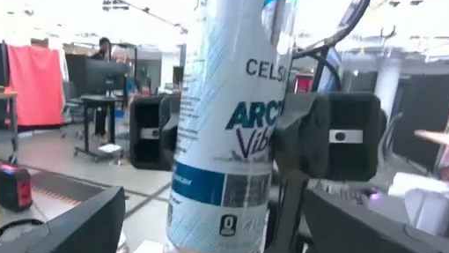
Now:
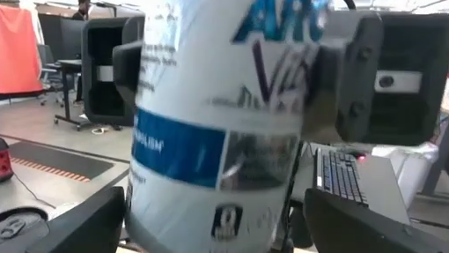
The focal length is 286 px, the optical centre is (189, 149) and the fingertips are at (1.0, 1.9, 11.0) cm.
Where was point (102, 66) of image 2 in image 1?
[144, 128]
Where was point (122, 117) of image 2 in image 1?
[159, 164]
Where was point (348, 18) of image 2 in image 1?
[307, 98]
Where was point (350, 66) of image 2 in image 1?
[310, 129]
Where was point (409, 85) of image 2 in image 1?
[356, 138]
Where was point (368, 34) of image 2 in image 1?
[319, 109]
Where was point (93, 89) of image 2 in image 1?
[137, 144]
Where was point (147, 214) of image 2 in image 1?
[182, 222]
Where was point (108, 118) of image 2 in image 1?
[150, 167]
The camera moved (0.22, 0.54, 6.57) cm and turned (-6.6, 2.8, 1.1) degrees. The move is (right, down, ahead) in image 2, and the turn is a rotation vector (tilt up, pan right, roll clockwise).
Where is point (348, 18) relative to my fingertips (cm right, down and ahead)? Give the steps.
Same point in image 1: (307, 98)
Lens distortion: small
Without the rotation = (307, 98) rotated by (6.6, -2.8, -1.1) degrees = (293, 62)
Disparity in x = 293 − 348 = -55 px
Pixels from centre = 293 − 189 = 104 px
Depth = (focal length × move right − pixels from centre × move ahead) / disparity = (286 × 0.22 − 104 × 6.57) / (-55) = (62.92 − 683.28) / (-55) = -620.36 / (-55) = 11.3 cm
Right of the camera ≈ 6.4 cm
Down from the camera ≈ -5.3 cm
Offset = (right, down, depth) − fingertips = (6.4, -5.3, 11.3) − (1.0, 1.9, 11.0) = (5.4, -7.2, 0.3) cm
Between the fingers? no
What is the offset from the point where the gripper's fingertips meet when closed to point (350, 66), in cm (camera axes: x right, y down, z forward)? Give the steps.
Same point in image 1: (310, 129)
Lens distortion: small
Without the rotation = (310, 129) rotated by (6.6, -2.8, -1.1) degrees = (295, 94)
Disparity in x = 295 − 350 = -55 px
Pixels from centre = 295 − 189 = 106 px
Depth = (focal length × move right − pixels from centre × move ahead) / disparity = (286 × 0.22 − 106 × 6.57) / (-55) = (62.92 − 696.42) / (-55) = -633.5 / (-55) = 11.5 cm
Right of the camera = (x − centre x) × depth / focal length = (350 − 189) × 11.5 / 286 = 6.5 cm
Down from the camera = (y − centre y) × depth / focal length = (66 − 149) × 11.5 / 286 = -3.3 cm
Offset = (right, down, depth) − fingertips = (6.5, -3.3, 11.5) − (1.0, 1.9, 11.0) = (5.5, -5.2, 0.5) cm
Between the fingers? no
